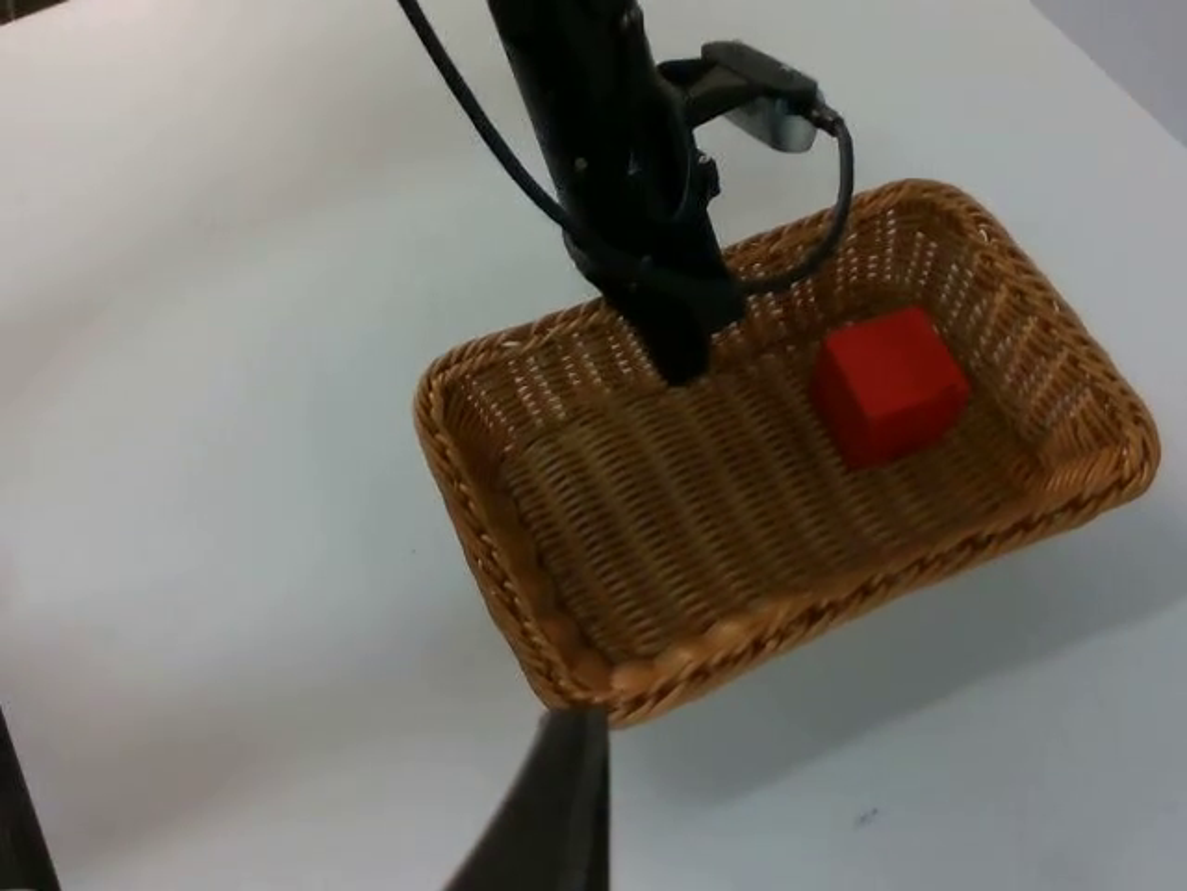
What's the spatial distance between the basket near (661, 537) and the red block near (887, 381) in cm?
about 12.4 centimetres

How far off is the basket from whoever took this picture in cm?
about 53.0 centimetres

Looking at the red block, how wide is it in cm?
about 6.7 centimetres

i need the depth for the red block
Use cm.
about 50.4 centimetres

